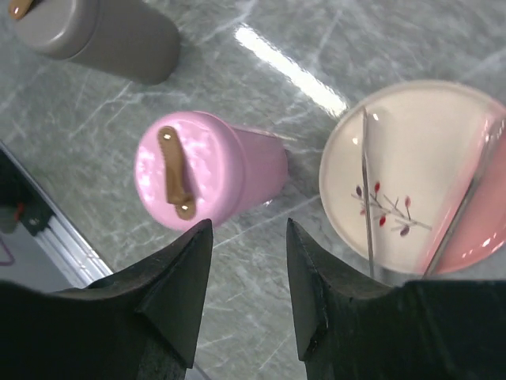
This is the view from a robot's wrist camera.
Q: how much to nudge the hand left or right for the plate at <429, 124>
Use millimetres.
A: right 187 mm
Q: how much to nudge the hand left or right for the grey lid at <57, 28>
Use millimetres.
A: left 193 mm
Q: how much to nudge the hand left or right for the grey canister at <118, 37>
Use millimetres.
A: left 153 mm
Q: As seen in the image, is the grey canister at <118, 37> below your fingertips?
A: no
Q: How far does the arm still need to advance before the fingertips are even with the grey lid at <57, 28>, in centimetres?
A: 22.9 cm
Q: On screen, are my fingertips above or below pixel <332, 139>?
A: below
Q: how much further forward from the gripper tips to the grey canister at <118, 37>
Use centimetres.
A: 26.7 cm
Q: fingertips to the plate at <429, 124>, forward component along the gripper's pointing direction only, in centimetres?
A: 18.4 cm
